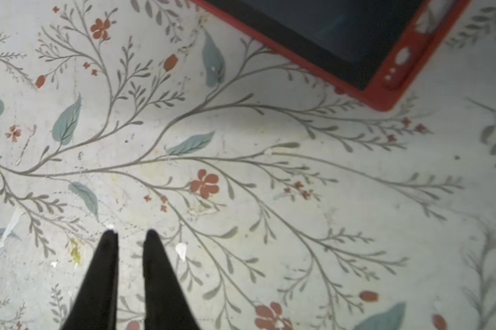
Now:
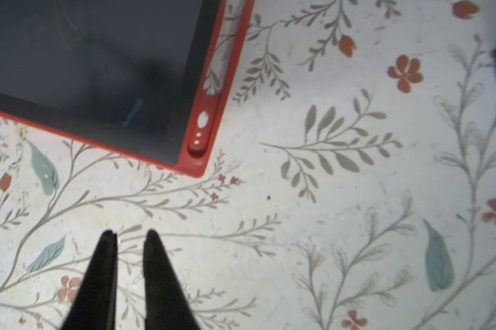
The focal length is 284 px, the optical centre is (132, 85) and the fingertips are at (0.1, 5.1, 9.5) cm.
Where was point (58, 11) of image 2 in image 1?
out of view
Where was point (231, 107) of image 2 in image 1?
[442, 52]
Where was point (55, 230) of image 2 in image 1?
[206, 122]
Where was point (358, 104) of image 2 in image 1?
out of view
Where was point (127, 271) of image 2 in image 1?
[270, 186]
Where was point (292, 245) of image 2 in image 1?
[470, 216]
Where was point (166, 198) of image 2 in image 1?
[336, 124]
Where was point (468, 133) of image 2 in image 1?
out of view
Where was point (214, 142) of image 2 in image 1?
[411, 83]
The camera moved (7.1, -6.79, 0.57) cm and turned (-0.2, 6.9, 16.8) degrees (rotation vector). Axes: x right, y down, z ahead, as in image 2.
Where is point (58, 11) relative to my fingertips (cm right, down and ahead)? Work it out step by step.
Match in image 1: out of view, so can't triangulate
Depth: about 15.3 cm
Right of the camera: about -4.0 cm
Down from the camera: about -3.7 cm
Offset = (right, down, depth) - fingertips = (-4.0, -3.7, 15.3) - (0.1, 5.1, 9.5) = (-4.1, -8.8, 5.8) cm
Between the fingers? no
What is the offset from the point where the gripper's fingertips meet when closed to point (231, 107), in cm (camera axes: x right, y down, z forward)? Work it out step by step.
Match in image 1: (442, 52)
Lens distortion: small
Corrected for the turn = (442, 52) rotated by (0.2, -6.9, -16.8) degrees = (357, -20)
Parallax in y = -20 - 107 = -127 px
Pixels from centre = -20 - 85 = -105 px
Depth = (focal length * move down - pixels from centre * move ahead) / parallax = (284 * (-6.79) - (-105) * 0.57) / (-127) = (-1928.36 - (-59.85)) / (-127) = -1868.51 / (-127) = 14.7 cm
Right of the camera = (x - centre x) * depth / focal length = (231 - 132) * 14.7 / 284 = 5.1 cm
Down from the camera = (y - centre y) * depth / focal length = (107 - 85) * 14.7 / 284 = 1.1 cm
Offset = (right, down, depth) - fingertips = (5.1, 1.1, 14.7) - (0.1, 5.1, 9.5) = (5.0, -4.0, 5.2) cm
Between the fingers? no
